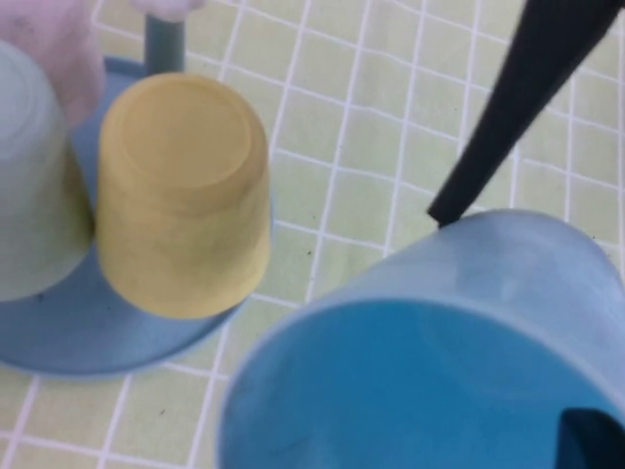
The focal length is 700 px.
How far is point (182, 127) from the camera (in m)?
0.263
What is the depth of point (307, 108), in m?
0.472
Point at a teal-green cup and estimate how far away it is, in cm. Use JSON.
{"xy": [35, 173], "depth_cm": 25.8}
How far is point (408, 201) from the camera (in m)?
0.457
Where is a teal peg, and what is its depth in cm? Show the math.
Position in the image: (164, 39)
Edge pixels: (145, 45), (184, 45)
Span in the image = 184 − 145 = 39 px
True span ≈ 1.7 cm
Distance from the camera = focal length × true span ÷ span in the image = 700 × 1.7 ÷ 39 = 30.5 cm
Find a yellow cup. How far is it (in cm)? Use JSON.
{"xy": [185, 195], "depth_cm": 25.4}
